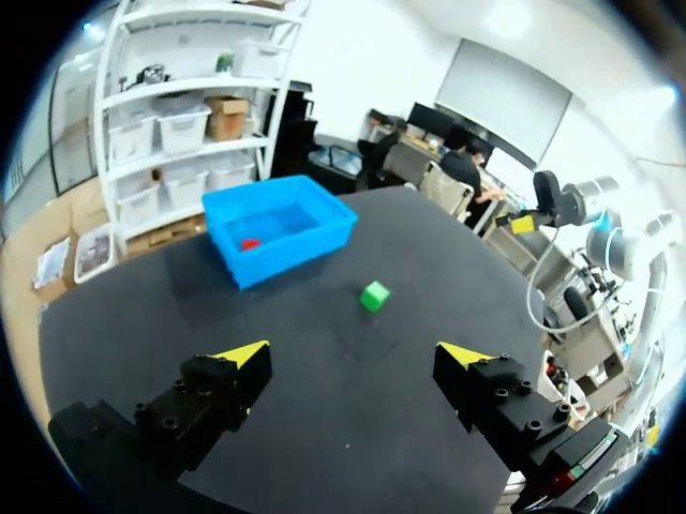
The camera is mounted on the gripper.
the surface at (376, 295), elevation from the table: 0.028 m
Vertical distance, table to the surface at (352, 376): 0.000 m
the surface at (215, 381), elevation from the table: 0.181 m
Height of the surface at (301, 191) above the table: 0.042 m
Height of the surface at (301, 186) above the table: 0.055 m
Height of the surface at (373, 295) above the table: 0.027 m
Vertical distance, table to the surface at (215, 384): 0.181 m
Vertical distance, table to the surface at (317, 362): 0.000 m
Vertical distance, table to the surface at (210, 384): 0.180 m
